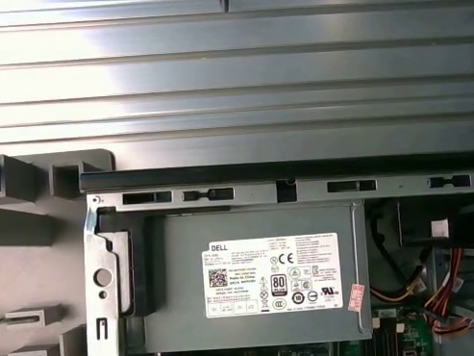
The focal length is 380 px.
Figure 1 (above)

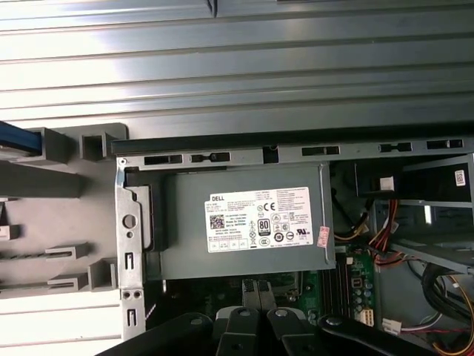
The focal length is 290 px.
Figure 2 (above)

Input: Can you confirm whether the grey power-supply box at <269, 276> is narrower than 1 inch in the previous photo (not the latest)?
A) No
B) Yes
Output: A
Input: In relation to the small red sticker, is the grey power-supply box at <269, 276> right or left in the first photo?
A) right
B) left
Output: B
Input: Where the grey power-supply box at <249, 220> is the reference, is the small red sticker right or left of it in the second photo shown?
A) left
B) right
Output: B
